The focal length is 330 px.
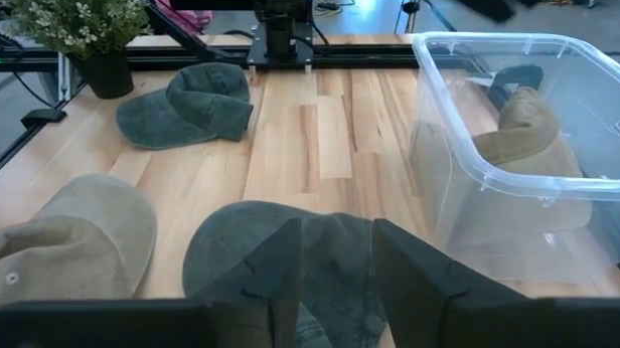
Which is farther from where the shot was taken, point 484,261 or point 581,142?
point 581,142

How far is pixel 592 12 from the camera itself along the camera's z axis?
341.5 cm

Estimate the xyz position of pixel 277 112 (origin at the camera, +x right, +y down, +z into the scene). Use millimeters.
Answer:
(-53, -99, 527)

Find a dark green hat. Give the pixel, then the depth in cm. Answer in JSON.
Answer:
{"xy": [229, 235], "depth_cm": 31.9}

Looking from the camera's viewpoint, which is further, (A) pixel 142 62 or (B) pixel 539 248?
(A) pixel 142 62

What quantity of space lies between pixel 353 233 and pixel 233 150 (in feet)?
0.753

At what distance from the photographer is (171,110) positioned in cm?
46.8

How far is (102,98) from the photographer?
22.07 inches

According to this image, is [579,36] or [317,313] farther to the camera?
[579,36]

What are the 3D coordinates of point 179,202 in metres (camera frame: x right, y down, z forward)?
(-0.155, 0.034, 0.387)

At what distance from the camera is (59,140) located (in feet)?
1.563

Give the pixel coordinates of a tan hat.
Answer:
(523,120)

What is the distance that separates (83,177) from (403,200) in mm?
365

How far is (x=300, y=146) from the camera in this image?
1.522 feet

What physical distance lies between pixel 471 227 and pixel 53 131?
577 mm

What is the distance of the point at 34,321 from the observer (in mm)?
34

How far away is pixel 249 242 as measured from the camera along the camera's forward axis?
31.5 centimetres

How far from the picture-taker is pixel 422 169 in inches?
15.32

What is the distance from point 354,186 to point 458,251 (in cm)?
14.5
